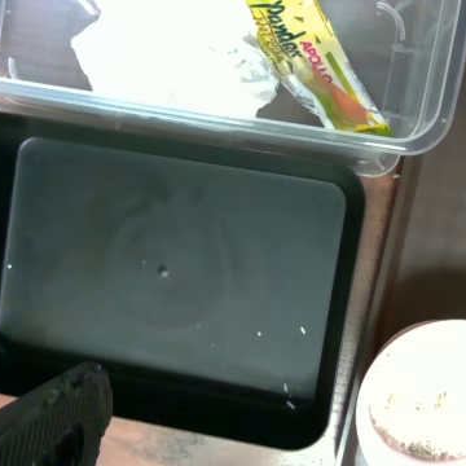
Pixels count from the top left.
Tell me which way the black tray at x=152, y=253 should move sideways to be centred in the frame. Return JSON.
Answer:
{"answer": "right"}
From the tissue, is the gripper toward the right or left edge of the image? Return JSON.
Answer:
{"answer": "right"}
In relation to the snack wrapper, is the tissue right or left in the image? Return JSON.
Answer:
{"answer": "left"}
